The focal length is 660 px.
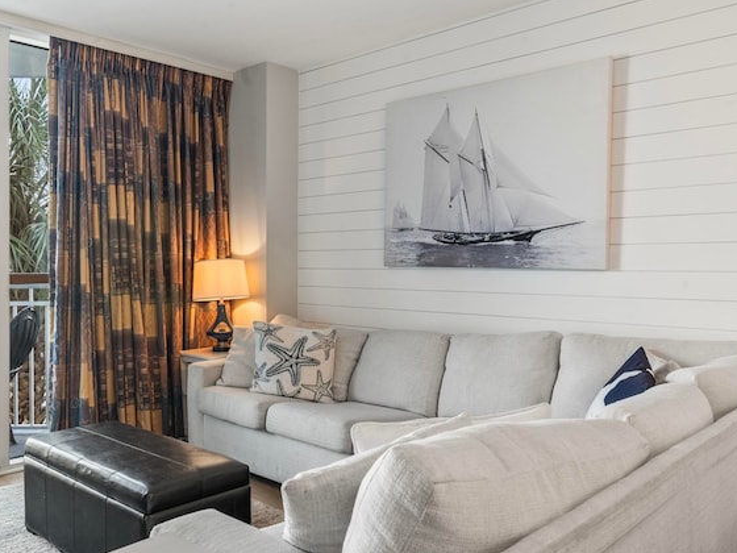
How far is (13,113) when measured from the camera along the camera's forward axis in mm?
4224

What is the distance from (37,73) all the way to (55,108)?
1.93ft

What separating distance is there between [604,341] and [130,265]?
9.56ft

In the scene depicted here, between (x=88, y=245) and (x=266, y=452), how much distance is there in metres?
1.71

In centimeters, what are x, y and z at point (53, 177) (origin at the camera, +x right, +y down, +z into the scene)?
(-190, -60, 392)

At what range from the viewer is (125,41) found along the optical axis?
414 cm

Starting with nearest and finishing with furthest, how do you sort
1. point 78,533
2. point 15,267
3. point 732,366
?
point 732,366 < point 78,533 < point 15,267

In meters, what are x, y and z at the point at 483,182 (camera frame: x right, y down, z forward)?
(0.63, -0.52, 3.65)

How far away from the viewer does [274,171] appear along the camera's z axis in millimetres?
4567

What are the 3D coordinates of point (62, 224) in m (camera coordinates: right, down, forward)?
(-1.84, -0.31, 3.92)

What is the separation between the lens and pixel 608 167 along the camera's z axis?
3206 mm

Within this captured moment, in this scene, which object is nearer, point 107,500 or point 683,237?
point 107,500

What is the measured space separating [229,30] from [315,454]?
8.23 ft

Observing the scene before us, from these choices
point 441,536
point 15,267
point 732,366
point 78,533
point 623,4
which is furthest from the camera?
point 15,267

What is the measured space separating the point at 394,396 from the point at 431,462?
261cm

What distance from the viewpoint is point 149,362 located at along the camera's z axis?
172 inches

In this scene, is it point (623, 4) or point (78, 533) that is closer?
point (78, 533)

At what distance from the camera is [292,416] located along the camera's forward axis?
3.40 metres

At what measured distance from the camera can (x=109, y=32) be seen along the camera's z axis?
3962mm

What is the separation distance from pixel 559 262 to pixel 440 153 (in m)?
0.97

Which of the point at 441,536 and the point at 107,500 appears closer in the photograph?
the point at 441,536

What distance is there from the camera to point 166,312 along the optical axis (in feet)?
14.8

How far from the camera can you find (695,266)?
3002mm
